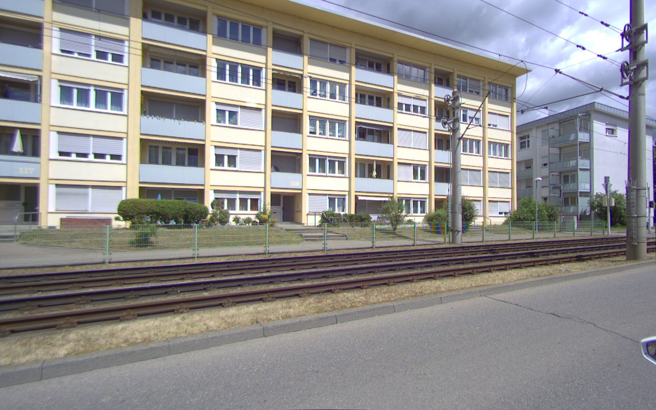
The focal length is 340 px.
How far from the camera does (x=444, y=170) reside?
98.0 ft

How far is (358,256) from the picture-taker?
11148 millimetres

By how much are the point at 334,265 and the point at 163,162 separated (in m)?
13.9

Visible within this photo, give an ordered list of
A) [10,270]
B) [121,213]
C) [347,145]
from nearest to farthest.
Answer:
1. [10,270]
2. [121,213]
3. [347,145]

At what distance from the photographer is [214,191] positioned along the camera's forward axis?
2084 cm

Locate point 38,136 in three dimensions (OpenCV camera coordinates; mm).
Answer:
(-14622, -3421, 16834)

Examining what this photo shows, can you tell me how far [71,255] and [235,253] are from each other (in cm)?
499

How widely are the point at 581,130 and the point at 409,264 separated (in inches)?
1641

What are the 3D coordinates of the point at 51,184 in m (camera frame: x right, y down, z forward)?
(-14.41, -1.14, 17.38)

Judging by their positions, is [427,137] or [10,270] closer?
[10,270]

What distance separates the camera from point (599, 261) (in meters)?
10.2

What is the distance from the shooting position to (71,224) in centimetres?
1702

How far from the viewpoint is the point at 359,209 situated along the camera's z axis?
26.2 metres

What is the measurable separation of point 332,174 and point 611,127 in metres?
38.8

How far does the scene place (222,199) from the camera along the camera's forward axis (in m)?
21.1

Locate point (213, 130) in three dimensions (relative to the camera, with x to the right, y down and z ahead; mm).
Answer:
(-7197, -4584, 20722)

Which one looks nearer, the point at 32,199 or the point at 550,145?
the point at 32,199

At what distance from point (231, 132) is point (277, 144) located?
9.79 ft

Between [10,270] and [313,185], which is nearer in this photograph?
[10,270]

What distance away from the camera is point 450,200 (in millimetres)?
17704

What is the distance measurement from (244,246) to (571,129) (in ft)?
148

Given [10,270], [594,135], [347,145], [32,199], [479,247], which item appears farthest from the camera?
[594,135]

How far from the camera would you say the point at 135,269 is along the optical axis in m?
9.32
